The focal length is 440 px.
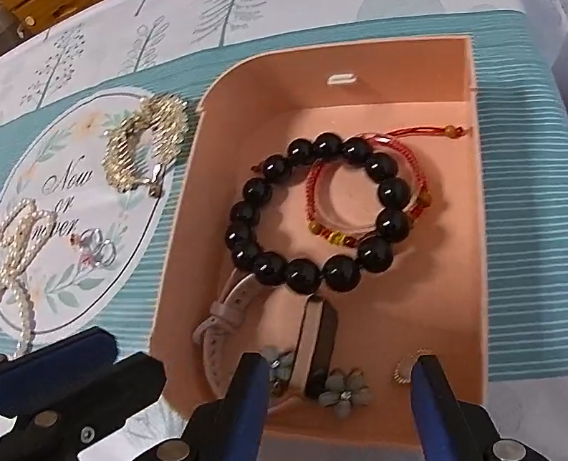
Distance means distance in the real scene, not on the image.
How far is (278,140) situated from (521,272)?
0.147m

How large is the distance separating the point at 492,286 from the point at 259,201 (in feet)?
0.395

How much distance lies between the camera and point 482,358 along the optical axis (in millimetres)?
126

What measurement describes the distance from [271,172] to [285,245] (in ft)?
0.126

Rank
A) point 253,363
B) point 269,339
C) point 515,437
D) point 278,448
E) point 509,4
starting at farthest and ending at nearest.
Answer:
point 509,4 > point 269,339 > point 278,448 > point 515,437 > point 253,363

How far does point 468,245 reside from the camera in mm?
188

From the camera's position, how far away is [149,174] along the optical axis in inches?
10.81

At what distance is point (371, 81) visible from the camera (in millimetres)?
220

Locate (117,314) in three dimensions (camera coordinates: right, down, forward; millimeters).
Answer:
(-98, 47, 240)

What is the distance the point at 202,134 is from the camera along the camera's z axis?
0.210 meters

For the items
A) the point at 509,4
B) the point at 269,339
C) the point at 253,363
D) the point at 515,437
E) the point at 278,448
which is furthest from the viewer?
the point at 509,4

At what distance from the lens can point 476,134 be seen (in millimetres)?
159

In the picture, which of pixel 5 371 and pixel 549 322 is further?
pixel 549 322

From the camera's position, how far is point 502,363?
16.3 cm

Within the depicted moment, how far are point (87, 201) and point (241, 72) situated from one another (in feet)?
0.484

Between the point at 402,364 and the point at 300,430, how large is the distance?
5.3 cm

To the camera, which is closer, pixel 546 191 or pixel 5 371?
pixel 5 371

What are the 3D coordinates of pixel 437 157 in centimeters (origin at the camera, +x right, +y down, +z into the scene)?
(7.7, -3.8, 21.1)

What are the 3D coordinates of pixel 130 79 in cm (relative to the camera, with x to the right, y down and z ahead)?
(-12.8, -12.4, 33.2)

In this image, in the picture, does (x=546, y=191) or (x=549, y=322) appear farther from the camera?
(x=546, y=191)

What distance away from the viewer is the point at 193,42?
0.324m

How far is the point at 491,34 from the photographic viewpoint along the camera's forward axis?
237 millimetres

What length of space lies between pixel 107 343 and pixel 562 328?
0.190m
